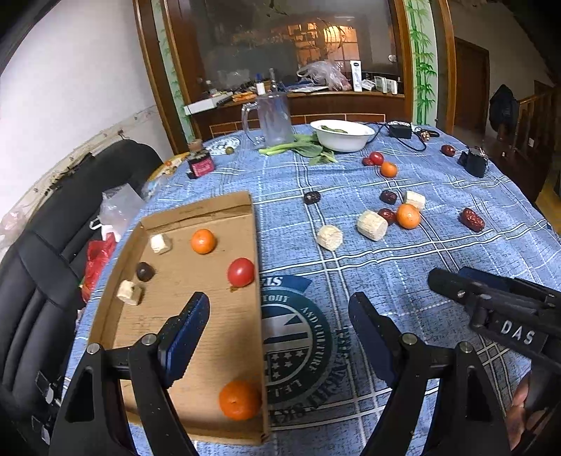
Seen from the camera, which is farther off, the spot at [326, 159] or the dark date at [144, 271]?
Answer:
The spot at [326, 159].
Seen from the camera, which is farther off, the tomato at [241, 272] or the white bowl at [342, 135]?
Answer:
The white bowl.
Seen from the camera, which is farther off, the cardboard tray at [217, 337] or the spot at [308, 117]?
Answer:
The spot at [308, 117].
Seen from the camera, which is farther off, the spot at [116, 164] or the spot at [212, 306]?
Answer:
The spot at [116, 164].
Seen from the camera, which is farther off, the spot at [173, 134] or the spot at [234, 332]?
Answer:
The spot at [173, 134].
